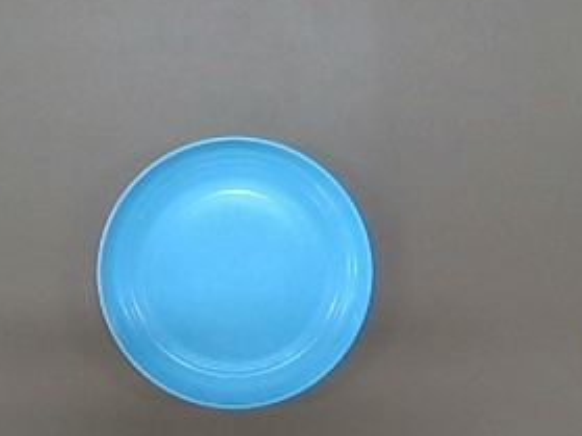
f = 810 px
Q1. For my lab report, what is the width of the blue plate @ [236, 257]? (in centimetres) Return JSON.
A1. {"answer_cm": 19.6}

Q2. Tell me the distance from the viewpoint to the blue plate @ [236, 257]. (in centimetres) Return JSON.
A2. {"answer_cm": 59.7}

